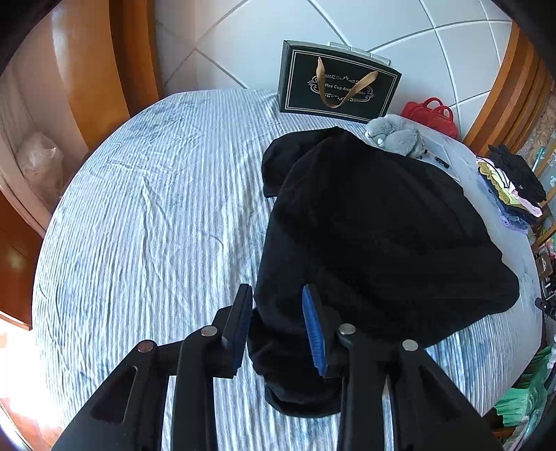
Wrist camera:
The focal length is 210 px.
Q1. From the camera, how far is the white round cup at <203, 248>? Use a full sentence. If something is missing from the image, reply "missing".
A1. missing

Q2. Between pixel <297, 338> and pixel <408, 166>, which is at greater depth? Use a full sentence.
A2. Comparing pixel <297, 338> with pixel <408, 166>, the object at greater depth is pixel <408, 166>.

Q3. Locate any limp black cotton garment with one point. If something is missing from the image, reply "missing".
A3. <375, 236>

